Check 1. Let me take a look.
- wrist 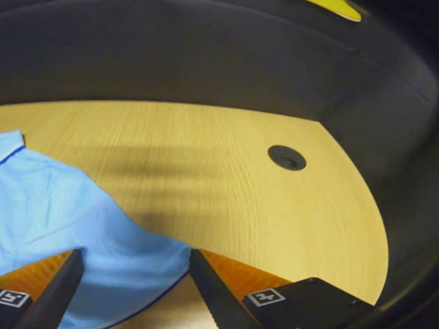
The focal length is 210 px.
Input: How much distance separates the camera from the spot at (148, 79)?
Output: 30.5 centimeters
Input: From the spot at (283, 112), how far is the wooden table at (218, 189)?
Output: 29.9 centimeters
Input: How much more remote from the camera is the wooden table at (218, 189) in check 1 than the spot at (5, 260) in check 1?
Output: 14.6 centimeters
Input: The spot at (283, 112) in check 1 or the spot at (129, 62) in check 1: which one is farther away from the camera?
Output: the spot at (283, 112) in check 1
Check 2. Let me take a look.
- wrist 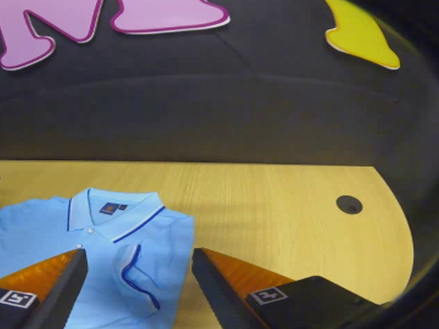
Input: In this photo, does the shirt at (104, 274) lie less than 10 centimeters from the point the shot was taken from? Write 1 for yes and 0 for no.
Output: 0
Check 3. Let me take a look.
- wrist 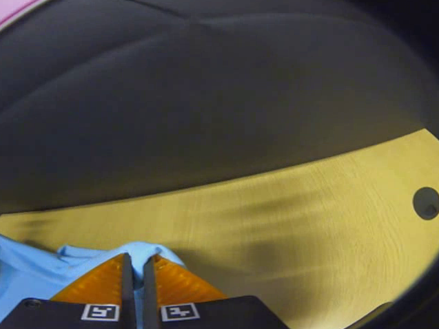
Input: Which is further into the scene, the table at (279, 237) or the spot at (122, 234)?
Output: the spot at (122, 234)
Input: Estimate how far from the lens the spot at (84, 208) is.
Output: 33.2 centimeters
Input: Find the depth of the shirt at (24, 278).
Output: 14.2 centimeters
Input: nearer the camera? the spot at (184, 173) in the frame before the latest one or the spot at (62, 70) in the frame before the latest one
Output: the spot at (62, 70) in the frame before the latest one
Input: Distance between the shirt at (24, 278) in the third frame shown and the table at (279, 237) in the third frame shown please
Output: 34.1 centimeters
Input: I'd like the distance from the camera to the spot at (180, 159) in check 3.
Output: 25.9 centimeters
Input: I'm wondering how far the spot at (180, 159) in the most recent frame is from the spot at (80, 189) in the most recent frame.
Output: 17.3 centimeters
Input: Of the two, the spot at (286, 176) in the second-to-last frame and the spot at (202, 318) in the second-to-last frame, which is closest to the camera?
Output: the spot at (202, 318) in the second-to-last frame
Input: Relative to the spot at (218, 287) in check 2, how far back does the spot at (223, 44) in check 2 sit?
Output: 14.2 centimeters
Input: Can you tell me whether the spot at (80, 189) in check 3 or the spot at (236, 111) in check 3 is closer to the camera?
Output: the spot at (236, 111) in check 3
